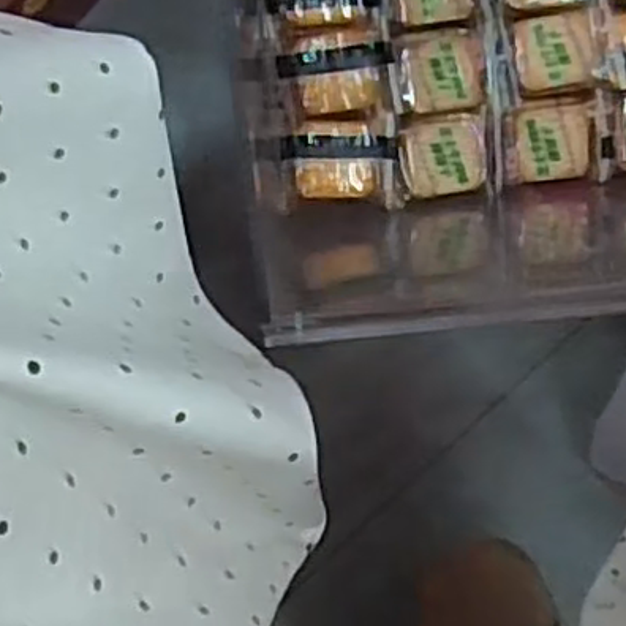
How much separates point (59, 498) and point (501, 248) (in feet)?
1.134

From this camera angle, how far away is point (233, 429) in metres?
0.278

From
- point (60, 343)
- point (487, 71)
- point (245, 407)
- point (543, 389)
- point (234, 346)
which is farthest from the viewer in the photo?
point (543, 389)

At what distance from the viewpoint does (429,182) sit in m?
0.531

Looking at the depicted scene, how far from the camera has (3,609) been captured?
237 millimetres

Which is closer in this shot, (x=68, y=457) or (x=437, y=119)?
(x=68, y=457)

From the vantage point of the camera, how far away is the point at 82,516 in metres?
0.265

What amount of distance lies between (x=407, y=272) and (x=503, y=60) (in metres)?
0.124

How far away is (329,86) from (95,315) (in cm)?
25.3

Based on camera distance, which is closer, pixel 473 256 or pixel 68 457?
pixel 68 457

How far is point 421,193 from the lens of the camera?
53.3 cm

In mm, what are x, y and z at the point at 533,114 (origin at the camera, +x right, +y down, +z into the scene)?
(116, -104, 522)

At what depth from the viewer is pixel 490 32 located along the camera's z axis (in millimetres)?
528

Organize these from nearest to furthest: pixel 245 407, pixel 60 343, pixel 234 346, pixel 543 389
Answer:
pixel 60 343
pixel 245 407
pixel 234 346
pixel 543 389

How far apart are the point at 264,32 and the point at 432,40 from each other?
8.8cm

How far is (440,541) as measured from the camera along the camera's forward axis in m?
0.697

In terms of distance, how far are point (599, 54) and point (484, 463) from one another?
29.9 cm

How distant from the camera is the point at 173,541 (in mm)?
305

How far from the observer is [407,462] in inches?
27.59

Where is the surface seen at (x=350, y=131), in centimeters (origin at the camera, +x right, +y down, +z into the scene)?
(1.9, -9.3, 51.9)

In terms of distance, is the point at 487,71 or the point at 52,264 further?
the point at 487,71

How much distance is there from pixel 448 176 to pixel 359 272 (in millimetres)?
70

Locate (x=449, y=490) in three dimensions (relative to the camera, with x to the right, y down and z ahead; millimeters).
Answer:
(95, 122, 699)
